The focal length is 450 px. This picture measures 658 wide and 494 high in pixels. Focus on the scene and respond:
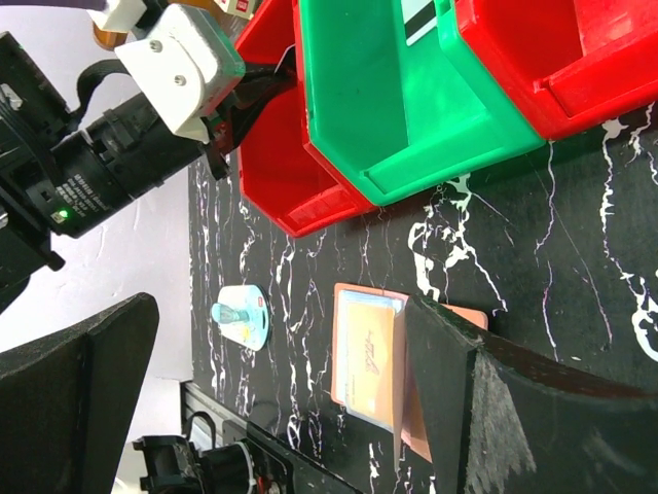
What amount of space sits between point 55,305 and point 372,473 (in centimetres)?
60.0

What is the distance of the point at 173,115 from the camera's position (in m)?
0.219

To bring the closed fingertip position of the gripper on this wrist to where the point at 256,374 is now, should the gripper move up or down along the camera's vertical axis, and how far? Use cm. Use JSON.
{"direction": "down", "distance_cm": 13.8}

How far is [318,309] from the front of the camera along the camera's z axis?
428mm

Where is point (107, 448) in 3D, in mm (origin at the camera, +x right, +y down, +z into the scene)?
(-56, 51, 108)

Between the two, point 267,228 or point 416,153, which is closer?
point 416,153

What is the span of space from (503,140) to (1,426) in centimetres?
21.8

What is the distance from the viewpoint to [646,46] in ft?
0.535

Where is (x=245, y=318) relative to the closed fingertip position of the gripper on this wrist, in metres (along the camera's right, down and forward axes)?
(-0.091, 0.072, 0.418)

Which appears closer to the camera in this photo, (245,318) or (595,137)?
(595,137)

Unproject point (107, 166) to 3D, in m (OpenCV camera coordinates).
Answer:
(-0.139, -0.051, 0.271)

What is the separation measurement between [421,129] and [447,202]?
5.6 centimetres

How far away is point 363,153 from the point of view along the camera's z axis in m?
0.294

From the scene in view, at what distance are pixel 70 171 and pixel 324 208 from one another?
177 millimetres

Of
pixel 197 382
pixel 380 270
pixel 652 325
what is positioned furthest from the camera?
pixel 197 382

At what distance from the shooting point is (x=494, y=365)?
0.282 feet

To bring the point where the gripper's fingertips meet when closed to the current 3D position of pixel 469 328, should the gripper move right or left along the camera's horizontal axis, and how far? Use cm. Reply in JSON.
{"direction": "right", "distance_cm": 5.1}

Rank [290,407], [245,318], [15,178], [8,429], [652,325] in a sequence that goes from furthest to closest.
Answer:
[245,318] → [290,407] → [15,178] → [652,325] → [8,429]

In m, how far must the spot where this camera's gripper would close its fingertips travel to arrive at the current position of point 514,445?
0.087

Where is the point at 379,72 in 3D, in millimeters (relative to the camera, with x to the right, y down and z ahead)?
(35, -123, 318)

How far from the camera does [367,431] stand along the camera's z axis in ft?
1.189

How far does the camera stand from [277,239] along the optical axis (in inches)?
19.74

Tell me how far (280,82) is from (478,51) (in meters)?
0.198

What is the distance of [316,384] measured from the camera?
43.0 cm

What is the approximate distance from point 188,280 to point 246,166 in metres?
0.494

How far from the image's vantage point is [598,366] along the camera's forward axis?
217 millimetres

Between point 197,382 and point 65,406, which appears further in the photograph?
point 197,382
